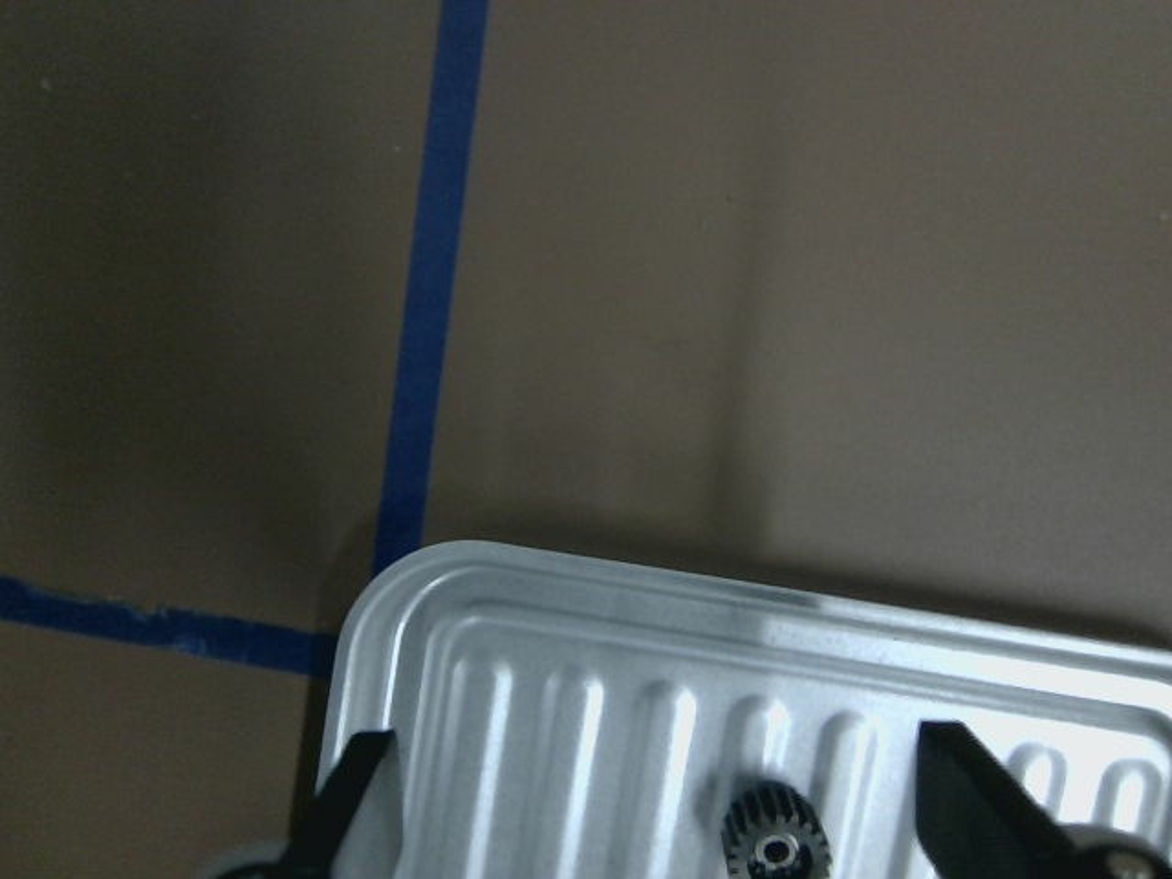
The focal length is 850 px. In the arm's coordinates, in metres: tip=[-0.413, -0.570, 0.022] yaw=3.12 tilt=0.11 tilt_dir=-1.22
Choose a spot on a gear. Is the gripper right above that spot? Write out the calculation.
Gear: at (775, 841)
Going straight down, the gripper lands at: (649, 704)
Offset right in the picture ≈ 0.026 m
Offset up in the picture ≈ -0.028 m
Picture right, in the arm's axes = (cos(yaw), sin(yaw)) = (cos(3.12), sin(3.12)) = (-1.000, 0.022)
Picture up, in the arm's axes = (-sin(yaw), cos(yaw)) = (-0.022, -1.000)
Move = offset right × picture right + offset up × picture up = 0.026 × (-1.000, 0.022) + (-0.028) × (-0.022, -1.000) = (-0.025, 0.029) m
New position = tip + move = (-0.413, -0.570) + (-0.025, 0.029) = (-0.438, -0.541) m
Length of the move = √((-0.025)² + 0.029²) = 0.038 m
Lined up (within 0.02 m)? 0.038 ≥ 0.02, so no
